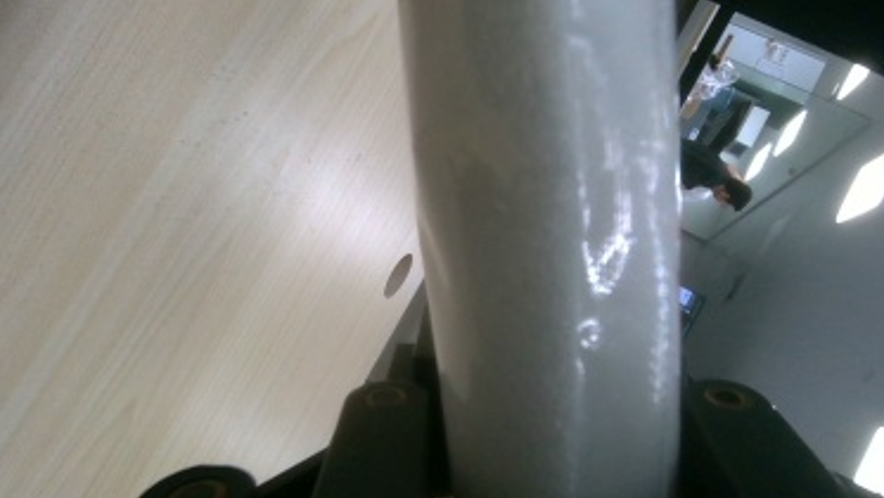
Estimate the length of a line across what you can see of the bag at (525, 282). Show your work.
Actual size ≈ 3.1 cm
Edges: (427, 282), (676, 282)
Size in pixels = 676 - 427 = 249 px
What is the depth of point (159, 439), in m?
0.286
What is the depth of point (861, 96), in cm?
338.9
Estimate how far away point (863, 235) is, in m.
3.314
